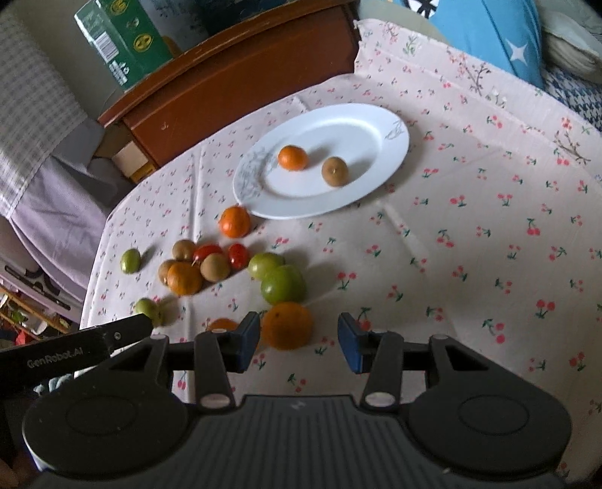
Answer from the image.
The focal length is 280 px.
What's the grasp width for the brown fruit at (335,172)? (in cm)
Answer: approximately 2.5 centimeters
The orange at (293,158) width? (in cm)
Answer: approximately 3.2 centimeters
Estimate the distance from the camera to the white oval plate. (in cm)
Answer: approximately 29.4 centimeters
